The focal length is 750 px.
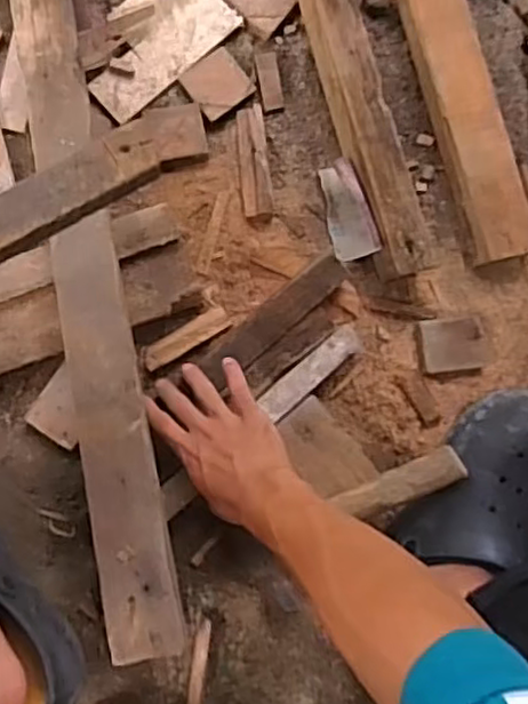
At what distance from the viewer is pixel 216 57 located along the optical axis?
2.542 feet

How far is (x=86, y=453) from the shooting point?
2.111 feet

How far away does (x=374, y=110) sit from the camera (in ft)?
2.414

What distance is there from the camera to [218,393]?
690 millimetres

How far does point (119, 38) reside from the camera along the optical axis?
74.7 cm

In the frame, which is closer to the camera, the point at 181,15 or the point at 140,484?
the point at 140,484

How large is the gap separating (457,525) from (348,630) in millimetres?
286

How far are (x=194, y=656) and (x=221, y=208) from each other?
429mm

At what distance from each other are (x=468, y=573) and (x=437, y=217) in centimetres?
34.0

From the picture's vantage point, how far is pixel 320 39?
746 mm

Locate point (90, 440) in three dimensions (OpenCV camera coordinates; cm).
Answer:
(-14.9, 7.4, 64.3)

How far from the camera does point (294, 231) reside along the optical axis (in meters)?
0.776

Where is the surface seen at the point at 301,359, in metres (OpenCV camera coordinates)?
(0.033, 0.004, 0.749)

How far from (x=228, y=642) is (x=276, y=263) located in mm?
366

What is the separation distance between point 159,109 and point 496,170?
34.5cm

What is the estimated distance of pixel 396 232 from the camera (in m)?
0.735

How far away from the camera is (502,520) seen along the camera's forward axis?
27.63 inches

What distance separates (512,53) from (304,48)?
0.709ft

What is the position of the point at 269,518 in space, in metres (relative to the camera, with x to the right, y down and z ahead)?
(0.001, 0.116, 0.567)

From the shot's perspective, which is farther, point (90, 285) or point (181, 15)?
point (181, 15)
